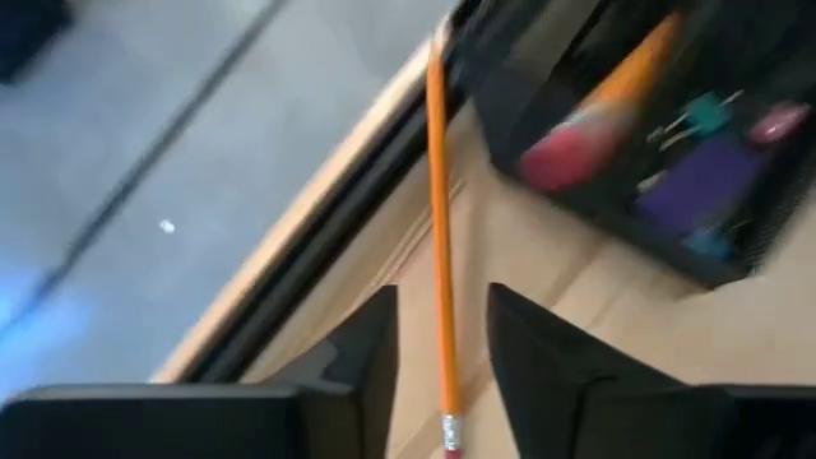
Input: In a top-to-bottom list of what's in the photo, would the purple block at (714, 180) be placed ahead of the thin orange pencil at (440, 256)?
Options: no | yes
Output: yes
Input: If a sideways scanning beam hits the thin orange pencil at (440, 256) after the purple block at (714, 180), is it travelling toward the right or left?
Options: left | right
Output: left
Input: Viewing this photo upside down, on which side of the purple block at (714, 180) does the thin orange pencil at (440, 256) appear: right or left?
Options: left | right
Output: right
